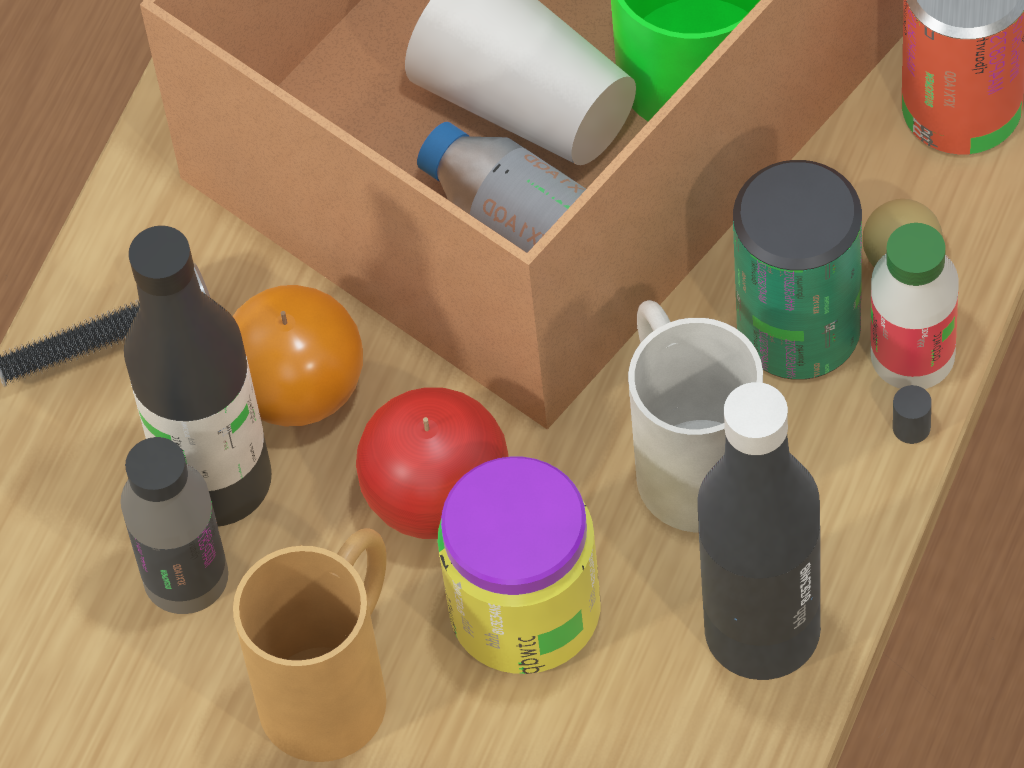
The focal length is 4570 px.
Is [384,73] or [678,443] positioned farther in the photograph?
[384,73]

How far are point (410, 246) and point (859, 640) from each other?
30.8 cm

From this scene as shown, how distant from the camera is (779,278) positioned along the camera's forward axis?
7.648 ft

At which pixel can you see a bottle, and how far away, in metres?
[914, 309], 2.347 metres

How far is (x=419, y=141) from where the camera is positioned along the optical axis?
2.509m

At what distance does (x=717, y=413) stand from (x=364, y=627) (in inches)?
10.18

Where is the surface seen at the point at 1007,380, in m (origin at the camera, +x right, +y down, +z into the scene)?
(0.361, -0.003, 3.327)

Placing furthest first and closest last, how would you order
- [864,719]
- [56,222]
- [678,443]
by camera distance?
[56,222] > [864,719] > [678,443]

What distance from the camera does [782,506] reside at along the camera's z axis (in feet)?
7.223

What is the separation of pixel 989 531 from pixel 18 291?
2.450ft

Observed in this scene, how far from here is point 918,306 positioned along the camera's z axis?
2.346 meters

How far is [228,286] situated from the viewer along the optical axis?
97.42 inches

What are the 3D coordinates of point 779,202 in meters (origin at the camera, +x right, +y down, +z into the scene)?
(0.137, -0.093, 2.336)

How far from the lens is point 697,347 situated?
7.691 ft

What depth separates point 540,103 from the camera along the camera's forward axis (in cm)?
244.4

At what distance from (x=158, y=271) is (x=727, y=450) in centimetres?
28.9

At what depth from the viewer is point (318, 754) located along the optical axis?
7.624ft

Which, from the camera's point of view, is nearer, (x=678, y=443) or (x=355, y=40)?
(x=678, y=443)
